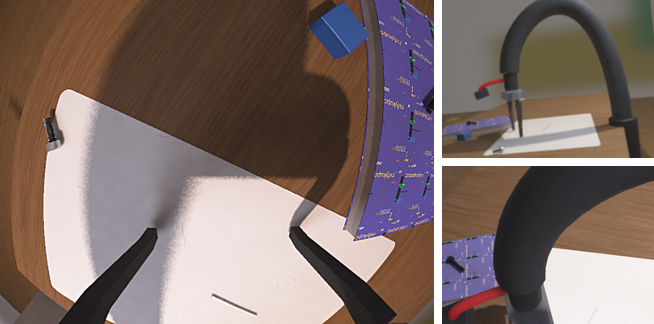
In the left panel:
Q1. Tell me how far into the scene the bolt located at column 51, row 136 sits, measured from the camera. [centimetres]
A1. 12.4 centimetres

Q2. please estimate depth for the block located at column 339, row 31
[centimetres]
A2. 9.5 centimetres

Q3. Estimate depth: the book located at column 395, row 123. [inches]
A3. 4.3 inches

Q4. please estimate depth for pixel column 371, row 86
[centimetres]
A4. 12.1 centimetres

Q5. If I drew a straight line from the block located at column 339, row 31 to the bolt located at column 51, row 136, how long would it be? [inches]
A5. 9.3 inches

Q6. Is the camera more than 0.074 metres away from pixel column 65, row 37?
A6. Yes

